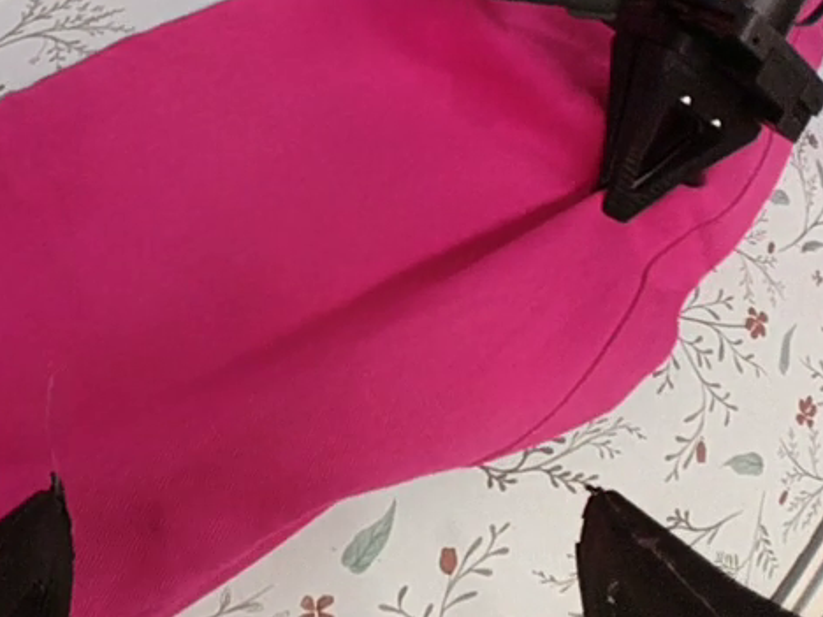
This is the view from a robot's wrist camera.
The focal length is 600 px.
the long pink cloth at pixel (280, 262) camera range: 22.7 cm.
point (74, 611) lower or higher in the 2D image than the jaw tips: Lower.
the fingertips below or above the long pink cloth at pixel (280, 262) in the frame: Below.
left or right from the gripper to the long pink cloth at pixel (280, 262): Left.
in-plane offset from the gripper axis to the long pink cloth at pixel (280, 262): Left: 1.7 cm, then down: 2.2 cm.
